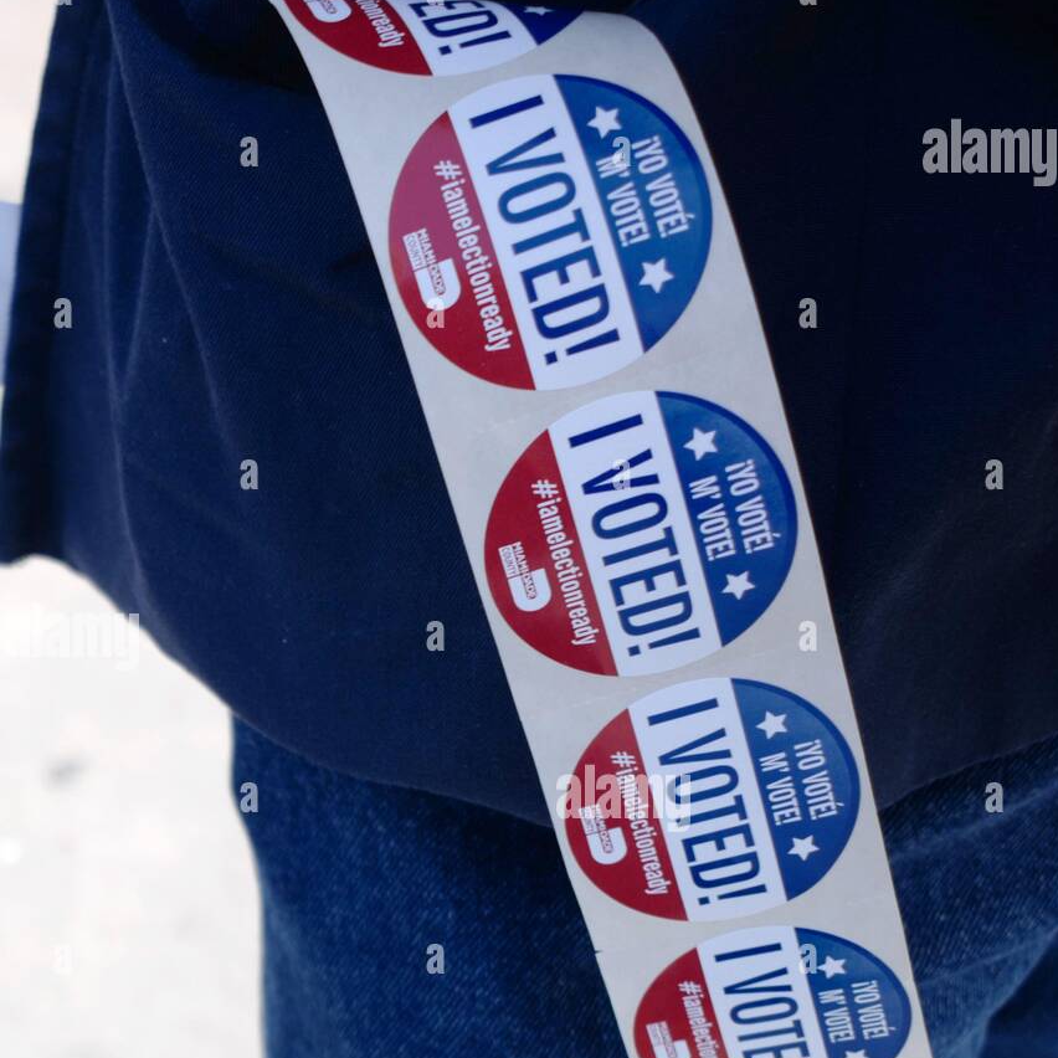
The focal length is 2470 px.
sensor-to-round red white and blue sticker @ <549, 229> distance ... 15 inches
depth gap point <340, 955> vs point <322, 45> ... 3 inches
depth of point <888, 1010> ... 17 inches
